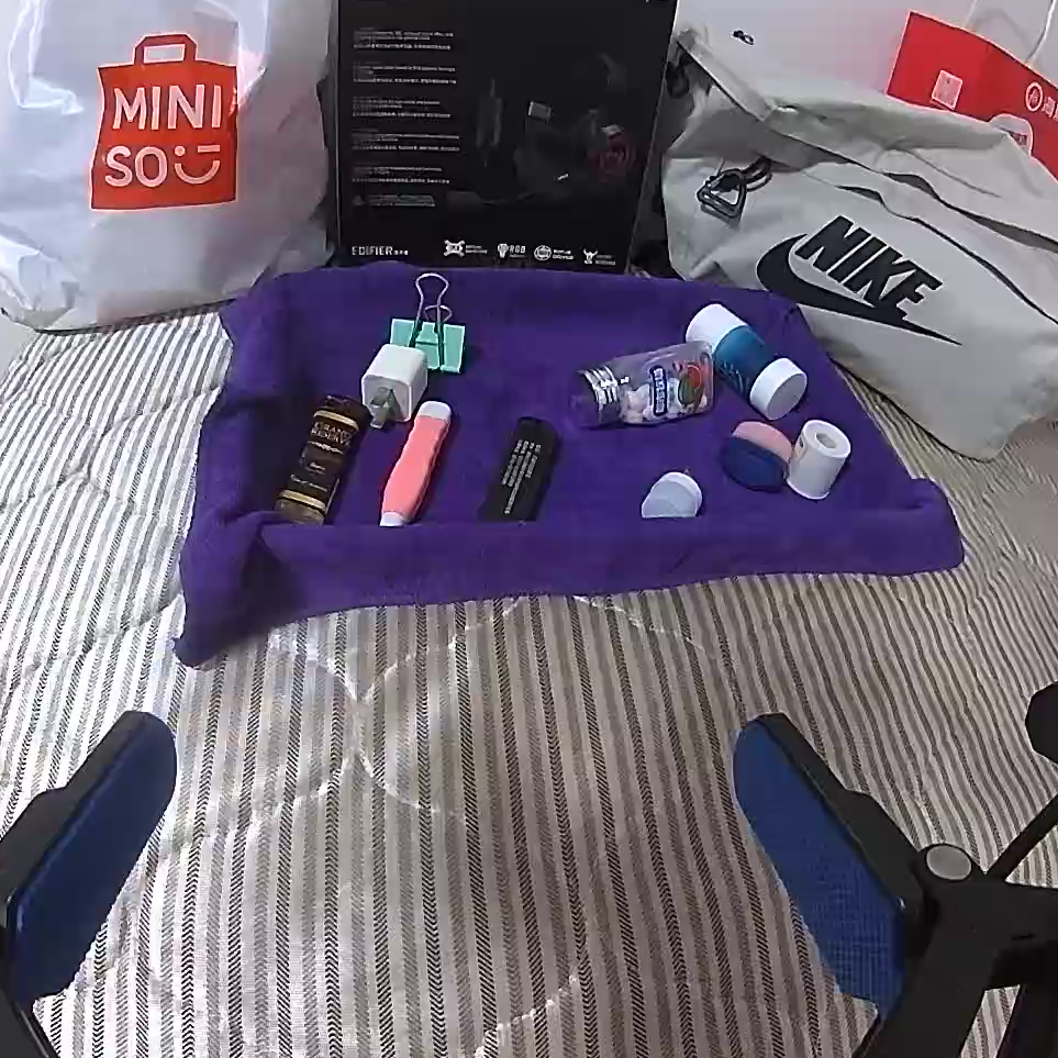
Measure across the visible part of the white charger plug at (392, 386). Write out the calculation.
Real size ≈ 4.4 cm
Opposite edges: (378, 425), (407, 346)
Apparent size = √((407 − 378)² + (425 − 346)²) = 84 px
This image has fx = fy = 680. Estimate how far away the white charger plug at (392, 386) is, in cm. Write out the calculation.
Depth = focal length × real size / apparent size = 680 × 4.4 / 84 = 35.6 cm
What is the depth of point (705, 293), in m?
0.399
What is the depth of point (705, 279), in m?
0.445
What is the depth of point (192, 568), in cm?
22.7
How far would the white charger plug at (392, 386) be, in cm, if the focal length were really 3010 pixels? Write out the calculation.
Depth = focal length × real size / apparent size = 3010 × 4.4 / 84 = 157.7 cm
